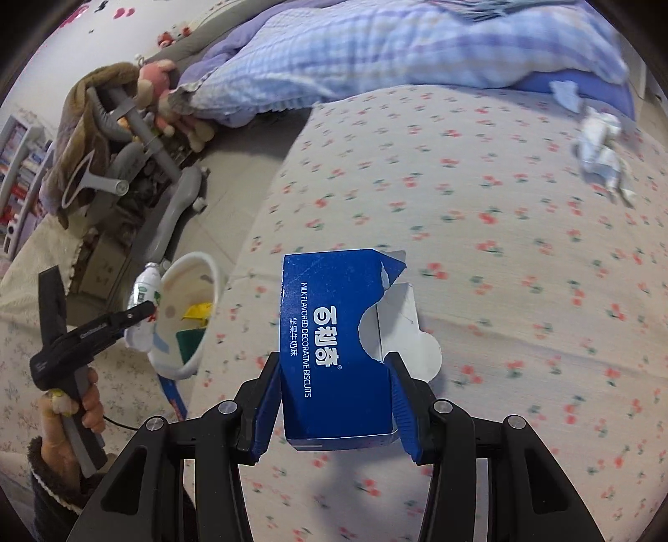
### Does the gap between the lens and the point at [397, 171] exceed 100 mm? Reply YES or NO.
YES

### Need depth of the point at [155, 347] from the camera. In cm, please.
approx. 32.9 cm

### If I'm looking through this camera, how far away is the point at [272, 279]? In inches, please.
approx. 9.3 in

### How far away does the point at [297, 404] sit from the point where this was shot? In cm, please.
approx. 10.1 cm

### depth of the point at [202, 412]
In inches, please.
approx. 8.8 in

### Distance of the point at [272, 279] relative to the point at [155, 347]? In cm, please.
approx. 26.2 cm

